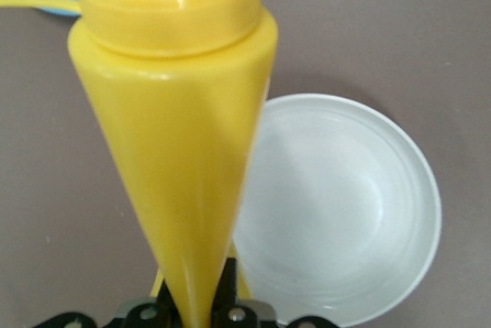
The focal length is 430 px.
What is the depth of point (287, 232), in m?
0.368
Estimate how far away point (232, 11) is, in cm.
7.8
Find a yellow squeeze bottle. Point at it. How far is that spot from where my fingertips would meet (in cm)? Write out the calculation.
Where the fingertips would meet: pixel (205, 283), depth ≈ 16.4 cm
Yellow squeeze bottle: pixel (173, 39), depth ≈ 7.6 cm
Ahead = object depth − fingertip depth = 7.6 − 16.4 = -8.8 cm
Right of the fingertips ≈ 0.0 cm
Down from the fingertips ≈ -7.6 cm
Total distance = √(ahead² + right² + down²) = √((-8.8)² + 0.0² + (-7.6)²) = 11.6 cm
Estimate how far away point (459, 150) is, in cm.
33.5
